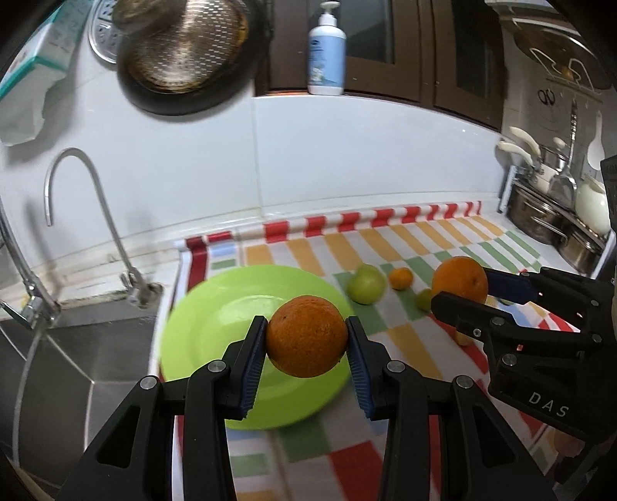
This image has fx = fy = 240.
Input: Turn this picture through a full turn: is the green plate at column 215, row 315 then on the right or left of it? Return JSON.
Output: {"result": "left"}
Input: Compared with the right side of the image, does the left side show more or less of the green plate at column 215, row 315? Return JSON.
Output: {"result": "more"}
